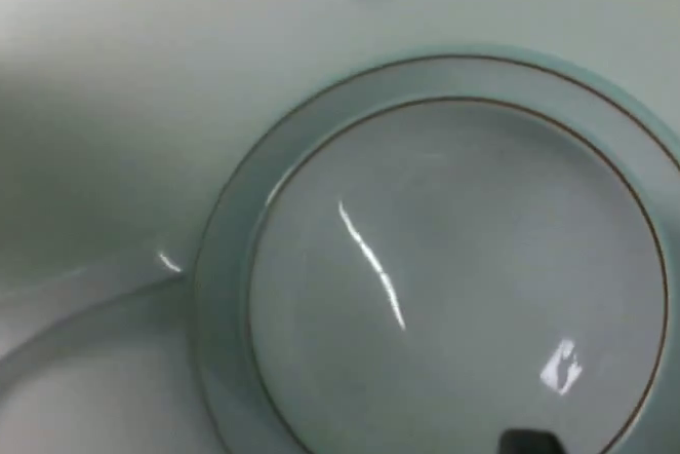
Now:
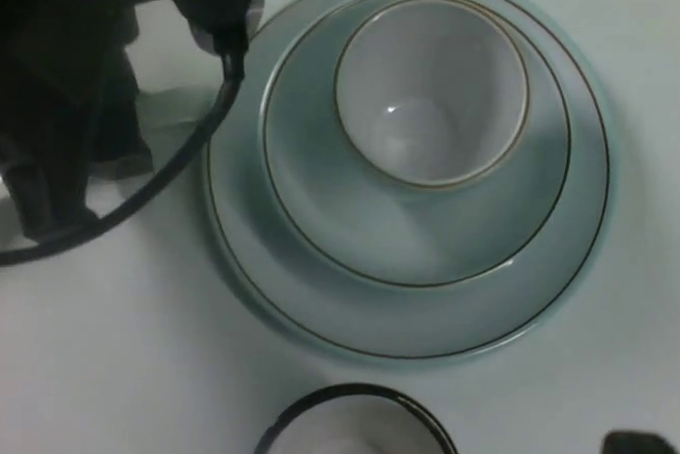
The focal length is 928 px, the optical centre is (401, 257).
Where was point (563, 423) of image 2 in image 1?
out of view
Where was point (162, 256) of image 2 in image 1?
[151, 453]
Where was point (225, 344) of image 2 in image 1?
out of view
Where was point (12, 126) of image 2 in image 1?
moved
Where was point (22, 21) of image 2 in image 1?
moved
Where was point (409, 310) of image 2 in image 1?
out of view
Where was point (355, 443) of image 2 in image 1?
out of view
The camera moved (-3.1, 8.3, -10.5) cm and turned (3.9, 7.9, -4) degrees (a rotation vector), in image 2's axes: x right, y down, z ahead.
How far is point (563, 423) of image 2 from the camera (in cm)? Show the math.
In image 1: out of view, so can't triangulate
Depth ≈ 40.9 cm
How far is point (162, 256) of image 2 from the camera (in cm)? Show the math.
In image 1: (151, 453)
Lens distortion: small
Corrected for the turn = (151, 453) rotated by (-3.9, -7.9, 4) degrees = (-15, 508)
Disparity in y = 508 - 256 = 252 px
Pixels from centre = 508 - 257 = 251 px
Depth = (focal length · move down - pixels from centre · move ahead) / disparity = (928 · 8.3 - 251 · (-10.5)) / 252 = (7702.4 - (-2635.5)) / 252 = 10337.9 / 252 = 41.0 cm
